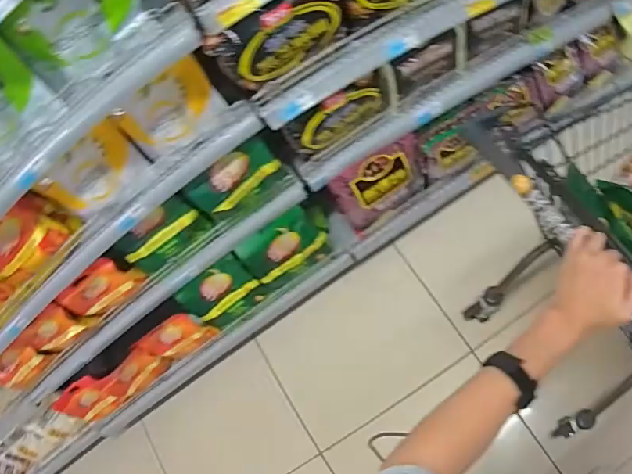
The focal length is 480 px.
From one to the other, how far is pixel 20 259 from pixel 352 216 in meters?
0.965

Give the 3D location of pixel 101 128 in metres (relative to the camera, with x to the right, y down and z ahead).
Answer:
(-0.484, -0.247, 0.988)

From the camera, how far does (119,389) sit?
1520 millimetres

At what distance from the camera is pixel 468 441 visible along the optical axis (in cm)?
40.2

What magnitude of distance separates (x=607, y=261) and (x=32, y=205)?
1.129 m

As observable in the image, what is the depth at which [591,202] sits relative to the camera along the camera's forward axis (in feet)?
2.411

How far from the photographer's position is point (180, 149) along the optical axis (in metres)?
1.084

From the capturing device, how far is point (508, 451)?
1.288 metres

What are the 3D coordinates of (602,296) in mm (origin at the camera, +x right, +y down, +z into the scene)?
(306, 59, 450)

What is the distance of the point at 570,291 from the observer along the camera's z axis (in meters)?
0.474

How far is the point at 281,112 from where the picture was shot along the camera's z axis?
42.69 inches

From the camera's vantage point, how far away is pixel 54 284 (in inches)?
45.72

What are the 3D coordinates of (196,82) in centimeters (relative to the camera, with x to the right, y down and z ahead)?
(-26.1, -32.9, 97.3)

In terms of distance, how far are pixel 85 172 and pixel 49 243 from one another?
0.665 ft

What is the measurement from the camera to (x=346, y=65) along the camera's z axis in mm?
1085
